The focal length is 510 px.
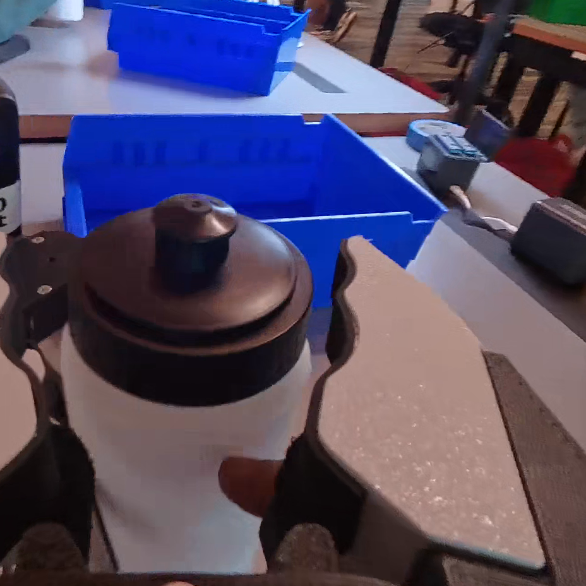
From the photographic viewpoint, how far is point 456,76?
3.556 meters

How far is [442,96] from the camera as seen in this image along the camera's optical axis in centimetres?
322.9

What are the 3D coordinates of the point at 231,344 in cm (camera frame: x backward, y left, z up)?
(-11.6, 1.5, -1.1)

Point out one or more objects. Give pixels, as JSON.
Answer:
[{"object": "blue bin", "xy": [358, 222]}]

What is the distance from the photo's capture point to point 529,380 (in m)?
0.456

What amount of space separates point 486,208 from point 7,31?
0.775 m

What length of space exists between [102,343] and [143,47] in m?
0.799

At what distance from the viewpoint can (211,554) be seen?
6.27 inches

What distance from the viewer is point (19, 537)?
6.7 cm

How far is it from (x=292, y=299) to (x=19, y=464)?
0.079m

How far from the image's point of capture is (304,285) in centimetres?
13.5

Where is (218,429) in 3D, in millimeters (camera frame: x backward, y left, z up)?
(-126, 20, -33)

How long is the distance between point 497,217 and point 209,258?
0.620 meters

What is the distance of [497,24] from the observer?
36.02 inches

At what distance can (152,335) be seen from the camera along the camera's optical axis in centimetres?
11.1
